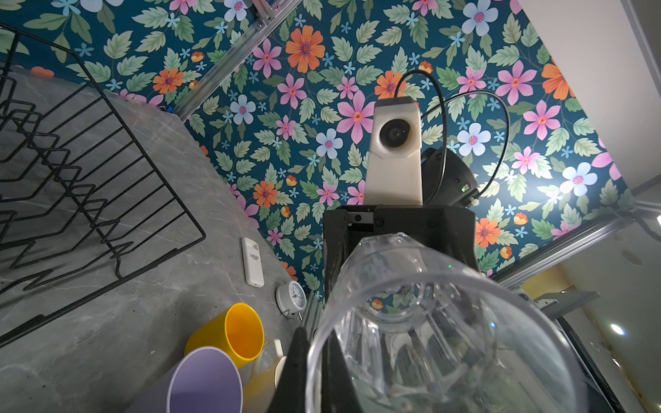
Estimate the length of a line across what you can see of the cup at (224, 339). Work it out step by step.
Physical span ~ 7.8 cm
Edge pixels: (211, 320), (242, 366)
Apparent span = sqrt((242 - 211)**2 + (366 - 320)**2) = 55 px
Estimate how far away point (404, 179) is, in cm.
18.6
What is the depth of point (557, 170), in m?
0.654
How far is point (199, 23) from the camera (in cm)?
57.0
